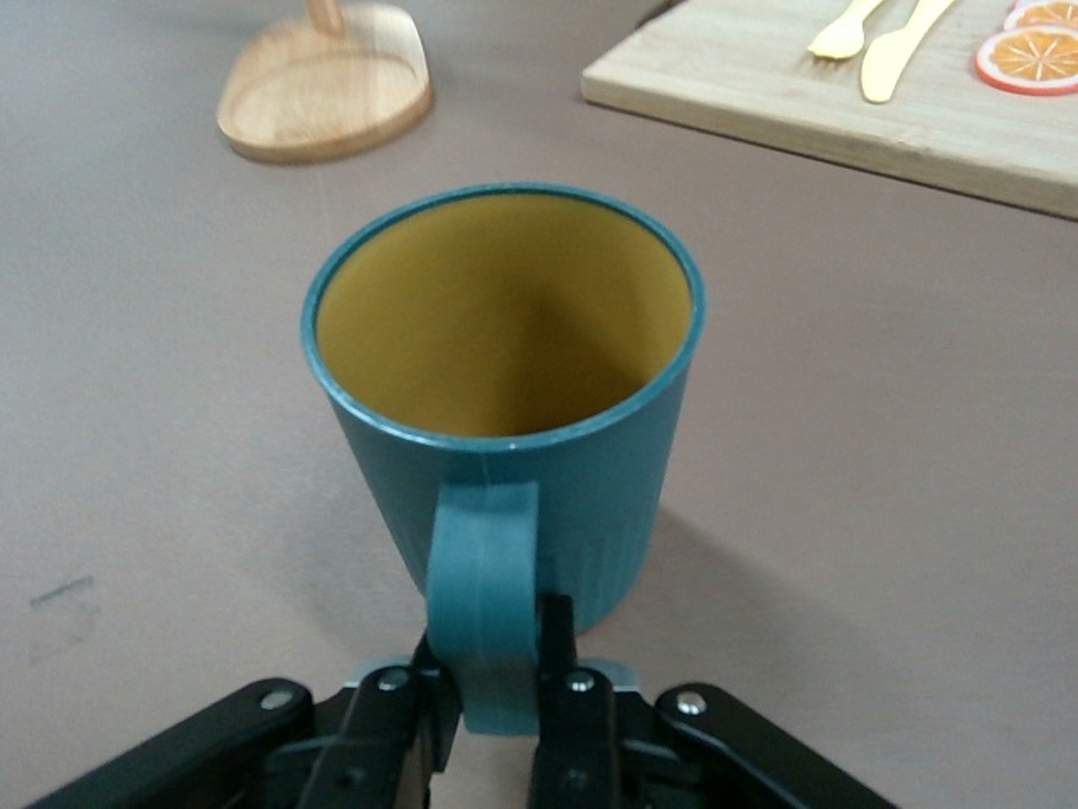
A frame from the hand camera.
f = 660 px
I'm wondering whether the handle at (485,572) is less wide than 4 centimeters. yes
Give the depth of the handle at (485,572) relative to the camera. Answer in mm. 106 millimeters
